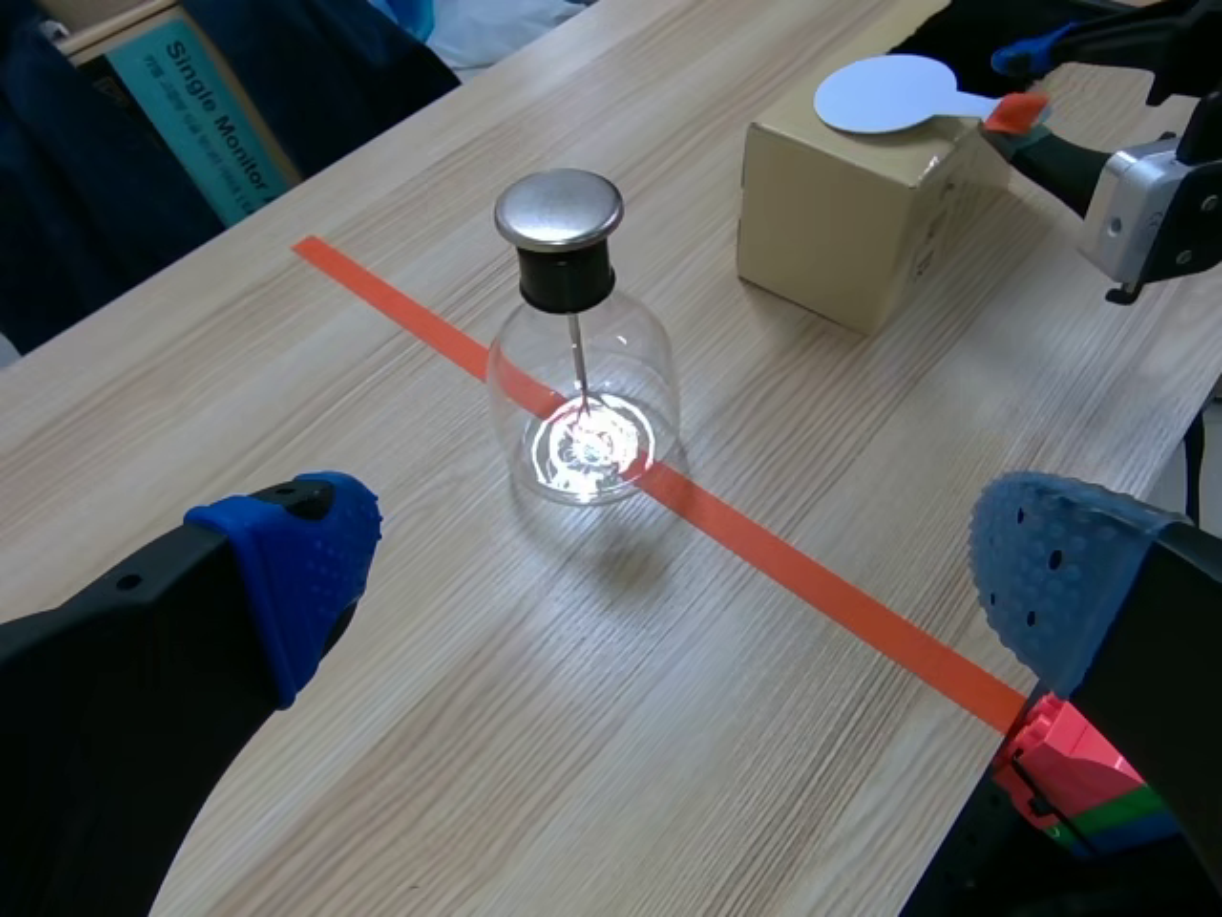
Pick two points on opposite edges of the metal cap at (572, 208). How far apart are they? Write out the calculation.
Physical size ~ 4.8 cm
Opposite edges: (495, 221), (621, 200)
Size in pixels = sqrt((621 - 495)**2 + (221 - 200)**2) = 128 px
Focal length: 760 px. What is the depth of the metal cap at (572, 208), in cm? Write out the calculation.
Depth = focal length * physical size / size in pixels = 760 * 4.8 / 128 = 28.5 cm
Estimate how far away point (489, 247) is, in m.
0.513
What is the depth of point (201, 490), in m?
0.420
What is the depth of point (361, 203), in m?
0.556
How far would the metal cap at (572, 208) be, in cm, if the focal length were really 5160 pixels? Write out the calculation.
Depth = focal length * physical size / size in pixels = 5160 * 4.8 / 128 = 193.5 cm
